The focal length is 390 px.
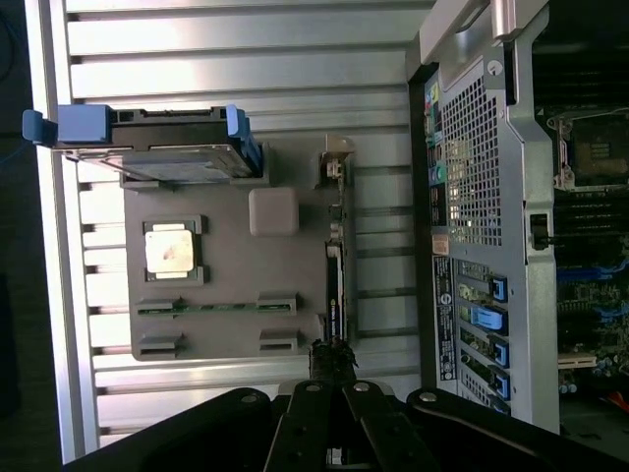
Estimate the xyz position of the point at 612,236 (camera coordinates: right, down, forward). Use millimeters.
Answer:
(285, -4, 365)

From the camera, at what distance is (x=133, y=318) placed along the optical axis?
364 mm

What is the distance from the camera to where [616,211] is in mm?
364

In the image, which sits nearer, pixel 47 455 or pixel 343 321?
pixel 343 321

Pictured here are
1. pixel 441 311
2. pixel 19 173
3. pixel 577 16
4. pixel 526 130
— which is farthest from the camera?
pixel 19 173

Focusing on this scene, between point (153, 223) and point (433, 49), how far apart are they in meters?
0.278

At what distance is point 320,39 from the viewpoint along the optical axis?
37.0 centimetres

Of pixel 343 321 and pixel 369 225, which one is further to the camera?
pixel 369 225

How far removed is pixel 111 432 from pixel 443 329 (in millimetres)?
341

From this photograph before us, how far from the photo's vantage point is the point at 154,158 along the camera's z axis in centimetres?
23.8

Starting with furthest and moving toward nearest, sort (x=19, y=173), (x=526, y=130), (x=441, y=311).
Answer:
1. (x=19, y=173)
2. (x=441, y=311)
3. (x=526, y=130)

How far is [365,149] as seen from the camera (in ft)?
1.233

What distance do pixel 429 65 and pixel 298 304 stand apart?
24.1 centimetres

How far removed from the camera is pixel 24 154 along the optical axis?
1.217 m

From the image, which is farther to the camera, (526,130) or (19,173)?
(19,173)

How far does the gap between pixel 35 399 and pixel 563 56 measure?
1575mm

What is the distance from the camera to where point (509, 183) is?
0.224 m

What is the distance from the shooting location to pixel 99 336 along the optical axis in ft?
1.226

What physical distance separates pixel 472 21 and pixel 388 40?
0.457 ft

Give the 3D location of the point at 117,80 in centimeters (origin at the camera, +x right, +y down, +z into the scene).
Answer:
(-18.8, -15.3, 36.7)

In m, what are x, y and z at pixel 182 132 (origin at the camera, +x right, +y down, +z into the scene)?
(-0.074, -0.061, 0.217)

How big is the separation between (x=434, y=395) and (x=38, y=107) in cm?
42.5

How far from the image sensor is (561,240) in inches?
14.31
